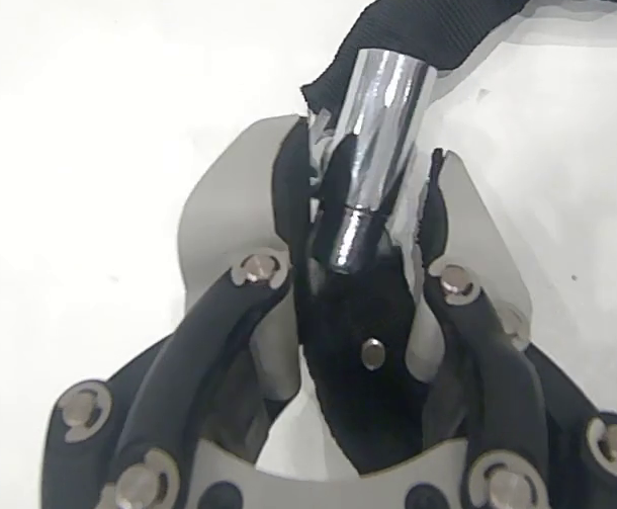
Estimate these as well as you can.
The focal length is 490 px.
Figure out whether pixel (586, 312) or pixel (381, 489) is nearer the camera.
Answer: Pixel (381, 489).
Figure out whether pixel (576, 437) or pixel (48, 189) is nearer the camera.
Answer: Pixel (576, 437).
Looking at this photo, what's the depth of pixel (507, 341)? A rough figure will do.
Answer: 82 millimetres.
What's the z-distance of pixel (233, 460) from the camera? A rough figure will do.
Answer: 71 millimetres.
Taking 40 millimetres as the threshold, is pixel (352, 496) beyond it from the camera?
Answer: Yes.
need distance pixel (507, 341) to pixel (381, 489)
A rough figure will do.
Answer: 32 millimetres.
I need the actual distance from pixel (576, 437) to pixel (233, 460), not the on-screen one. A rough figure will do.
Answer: 50 millimetres.
